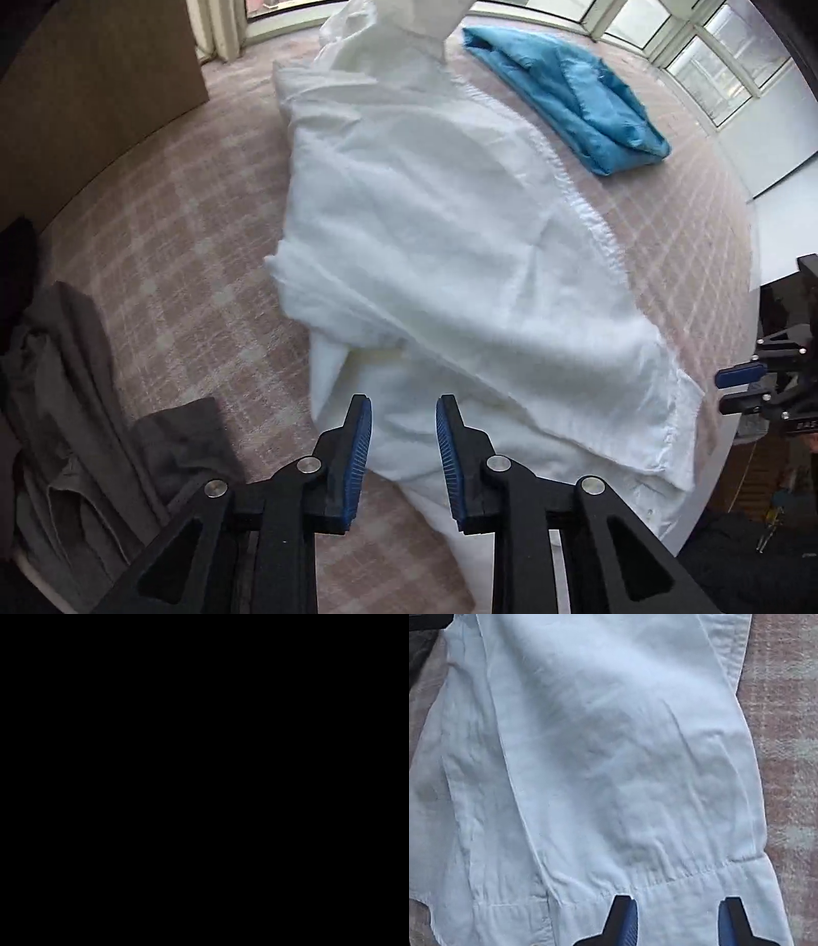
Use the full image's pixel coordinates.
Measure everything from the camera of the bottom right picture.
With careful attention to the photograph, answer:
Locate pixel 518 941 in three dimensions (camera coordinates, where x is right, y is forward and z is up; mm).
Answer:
(-60, 215, -94)

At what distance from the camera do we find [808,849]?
159mm

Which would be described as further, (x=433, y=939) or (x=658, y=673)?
(x=433, y=939)

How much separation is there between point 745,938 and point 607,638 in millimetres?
171

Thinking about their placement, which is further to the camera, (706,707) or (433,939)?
(433,939)

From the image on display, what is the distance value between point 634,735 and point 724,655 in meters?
0.063

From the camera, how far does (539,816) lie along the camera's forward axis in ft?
0.693

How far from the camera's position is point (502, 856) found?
0.759ft

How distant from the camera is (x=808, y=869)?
0.517 feet

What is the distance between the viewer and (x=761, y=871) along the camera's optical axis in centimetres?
16.0

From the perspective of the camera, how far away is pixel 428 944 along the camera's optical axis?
0.289 m

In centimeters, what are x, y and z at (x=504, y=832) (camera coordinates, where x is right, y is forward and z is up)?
(-6.8, 23.4, -3.1)

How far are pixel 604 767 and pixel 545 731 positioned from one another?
45mm

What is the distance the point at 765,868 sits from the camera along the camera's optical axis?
160 millimetres

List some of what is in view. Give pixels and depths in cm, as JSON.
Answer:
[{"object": "white shirt", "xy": [599, 687], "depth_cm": 19.6}]

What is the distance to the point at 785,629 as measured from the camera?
7.18 inches

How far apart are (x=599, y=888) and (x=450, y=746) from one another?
0.148m
